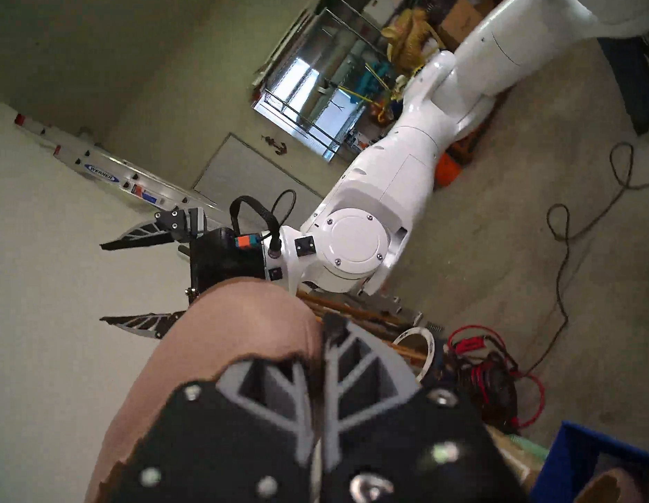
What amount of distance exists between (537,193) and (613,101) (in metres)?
0.739

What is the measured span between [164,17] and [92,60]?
916 mm

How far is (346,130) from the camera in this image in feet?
12.967

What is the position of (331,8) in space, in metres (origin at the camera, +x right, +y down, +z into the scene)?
(0.091, -2.709, 3.447)

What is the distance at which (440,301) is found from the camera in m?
2.195

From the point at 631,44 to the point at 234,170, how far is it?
3761mm

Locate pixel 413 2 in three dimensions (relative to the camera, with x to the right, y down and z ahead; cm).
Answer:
(103.0, -282.0, 344.6)

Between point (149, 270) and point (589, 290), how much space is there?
5.751 feet

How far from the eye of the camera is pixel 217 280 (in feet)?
1.011

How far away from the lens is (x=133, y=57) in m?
2.954

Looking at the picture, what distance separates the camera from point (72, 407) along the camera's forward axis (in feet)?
1.460

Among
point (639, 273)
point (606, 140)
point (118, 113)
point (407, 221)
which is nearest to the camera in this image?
point (407, 221)

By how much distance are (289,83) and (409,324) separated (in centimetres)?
300.9

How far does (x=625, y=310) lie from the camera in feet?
3.688

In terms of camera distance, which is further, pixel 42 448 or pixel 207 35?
pixel 207 35

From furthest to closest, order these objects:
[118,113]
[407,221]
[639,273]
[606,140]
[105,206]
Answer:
1. [118,113]
2. [606,140]
3. [105,206]
4. [639,273]
5. [407,221]

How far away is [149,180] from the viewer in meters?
1.815

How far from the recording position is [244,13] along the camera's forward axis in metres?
3.524

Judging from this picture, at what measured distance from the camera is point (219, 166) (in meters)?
3.968

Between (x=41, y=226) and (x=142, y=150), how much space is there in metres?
3.392

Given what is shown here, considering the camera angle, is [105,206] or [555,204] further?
[555,204]

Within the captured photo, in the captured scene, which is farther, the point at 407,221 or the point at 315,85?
the point at 315,85

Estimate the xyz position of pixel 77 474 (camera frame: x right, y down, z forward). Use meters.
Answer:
(-0.306, 0.281, 0.355)
